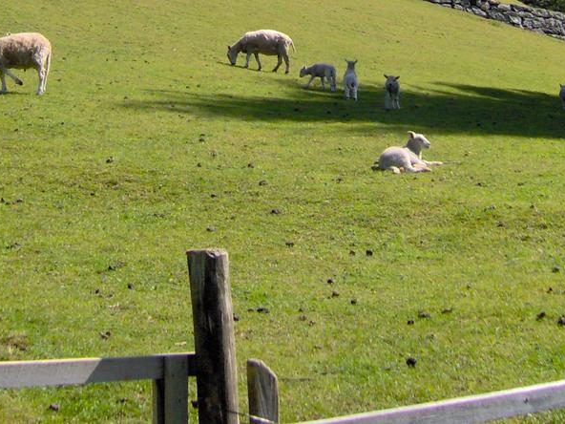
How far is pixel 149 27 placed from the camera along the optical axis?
3704cm

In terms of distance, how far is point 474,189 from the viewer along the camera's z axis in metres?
17.7

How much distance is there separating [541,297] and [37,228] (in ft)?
22.3

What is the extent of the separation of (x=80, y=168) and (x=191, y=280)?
13180 mm

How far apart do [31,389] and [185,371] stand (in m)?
3.75

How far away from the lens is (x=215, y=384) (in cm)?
494

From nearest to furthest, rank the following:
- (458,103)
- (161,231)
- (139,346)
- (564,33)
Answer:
1. (139,346)
2. (161,231)
3. (458,103)
4. (564,33)

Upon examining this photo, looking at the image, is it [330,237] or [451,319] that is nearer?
[451,319]

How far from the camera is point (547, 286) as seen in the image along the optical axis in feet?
40.3

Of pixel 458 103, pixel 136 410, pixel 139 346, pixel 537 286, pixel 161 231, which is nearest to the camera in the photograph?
pixel 136 410

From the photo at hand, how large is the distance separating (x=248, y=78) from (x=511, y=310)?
798 inches

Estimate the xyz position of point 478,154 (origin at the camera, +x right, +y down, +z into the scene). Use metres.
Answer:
(3.92, -1.16, 21.48)

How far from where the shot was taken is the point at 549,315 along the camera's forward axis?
1099 cm

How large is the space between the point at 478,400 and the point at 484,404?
0.13ft

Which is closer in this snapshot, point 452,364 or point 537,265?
point 452,364

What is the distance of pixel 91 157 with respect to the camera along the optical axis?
18.7 meters

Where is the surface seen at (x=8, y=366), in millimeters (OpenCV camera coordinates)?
(-1212, 681, 4639)

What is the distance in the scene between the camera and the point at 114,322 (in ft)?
34.8

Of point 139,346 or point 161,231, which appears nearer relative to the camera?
point 139,346

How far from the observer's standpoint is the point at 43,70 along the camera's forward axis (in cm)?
2465

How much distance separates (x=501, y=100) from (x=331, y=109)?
7231 mm

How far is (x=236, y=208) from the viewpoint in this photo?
637 inches

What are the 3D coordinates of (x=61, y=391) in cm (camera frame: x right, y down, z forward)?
(-176, 143, 841)
